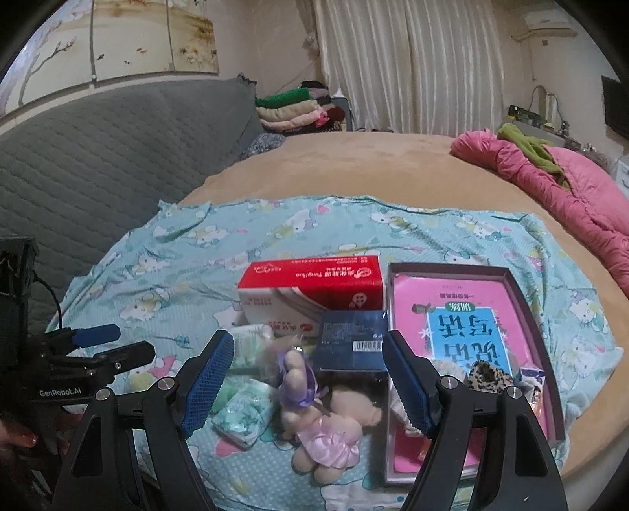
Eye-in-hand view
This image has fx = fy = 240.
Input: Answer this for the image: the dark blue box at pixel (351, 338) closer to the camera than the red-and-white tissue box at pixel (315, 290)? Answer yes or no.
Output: Yes.
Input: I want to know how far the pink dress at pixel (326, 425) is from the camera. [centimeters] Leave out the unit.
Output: 19.4
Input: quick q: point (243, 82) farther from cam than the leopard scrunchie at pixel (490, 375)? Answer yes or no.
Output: Yes.
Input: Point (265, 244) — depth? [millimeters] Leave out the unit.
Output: 514
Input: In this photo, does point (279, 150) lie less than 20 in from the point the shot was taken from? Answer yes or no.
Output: No.
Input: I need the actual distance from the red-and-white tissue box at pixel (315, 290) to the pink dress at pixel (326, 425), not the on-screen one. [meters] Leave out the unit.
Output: 0.145
